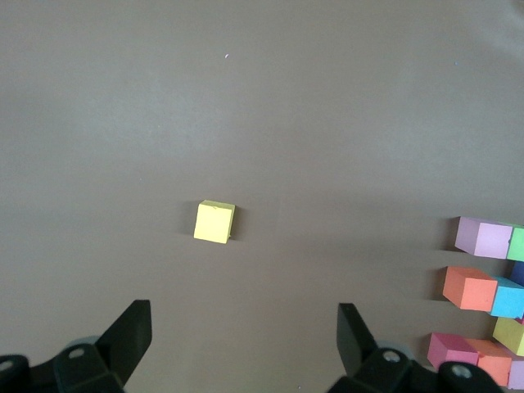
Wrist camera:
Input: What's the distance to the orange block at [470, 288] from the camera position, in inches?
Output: Approx. 22.8 in.
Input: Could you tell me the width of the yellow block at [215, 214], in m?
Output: Approx. 0.062 m.
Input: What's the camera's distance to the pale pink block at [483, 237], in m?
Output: Approx. 0.565 m.
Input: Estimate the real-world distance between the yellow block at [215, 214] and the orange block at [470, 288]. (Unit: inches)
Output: Approx. 19.1 in.
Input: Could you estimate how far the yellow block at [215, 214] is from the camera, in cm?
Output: Approx. 56.3 cm.
